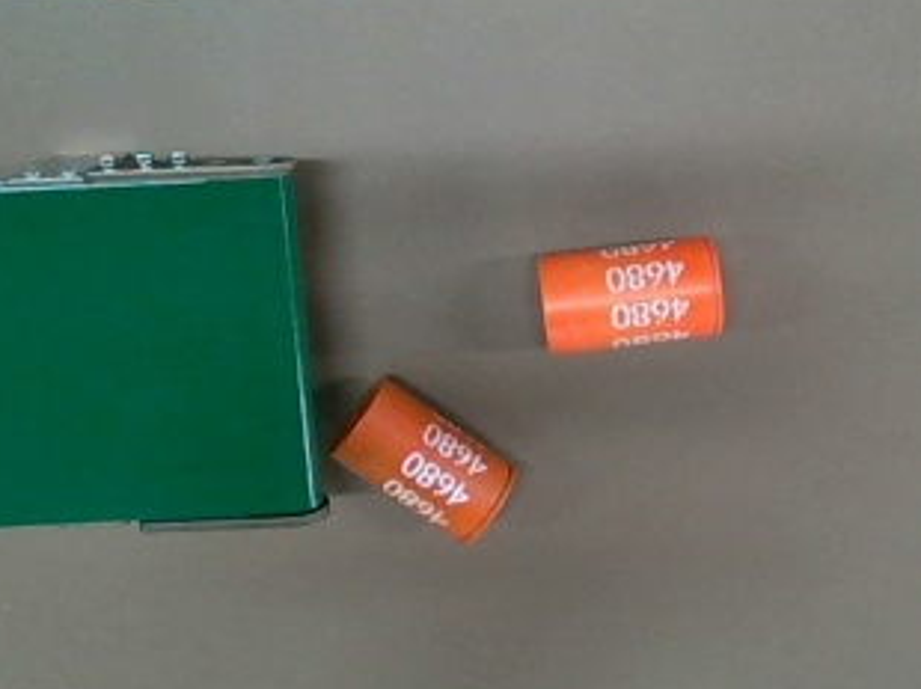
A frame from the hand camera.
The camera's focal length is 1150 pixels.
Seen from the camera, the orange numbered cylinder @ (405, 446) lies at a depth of 53.6 cm.
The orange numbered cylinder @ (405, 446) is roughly 4.5 cm across.
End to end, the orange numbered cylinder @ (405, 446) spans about 8.0 cm.
